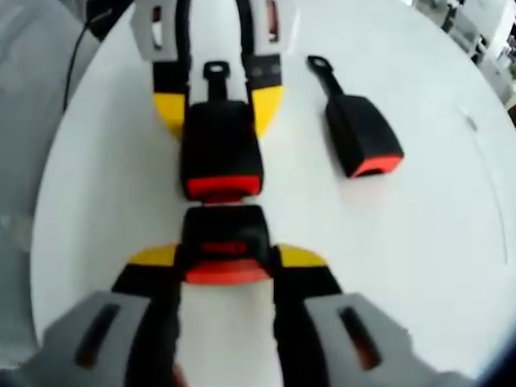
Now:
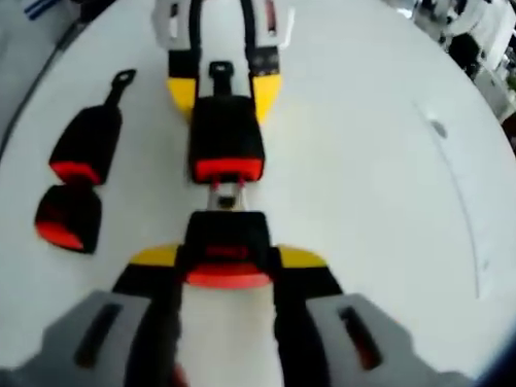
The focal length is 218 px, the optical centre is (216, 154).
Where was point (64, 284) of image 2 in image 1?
[226, 328]
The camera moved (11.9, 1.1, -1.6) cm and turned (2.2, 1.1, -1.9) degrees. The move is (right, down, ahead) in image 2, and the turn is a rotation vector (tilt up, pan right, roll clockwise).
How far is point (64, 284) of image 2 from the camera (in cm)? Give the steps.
Same point in image 1: (226, 328)
Lens distortion: too large to triangulate
Estimated depth ≈ 11.5 cm
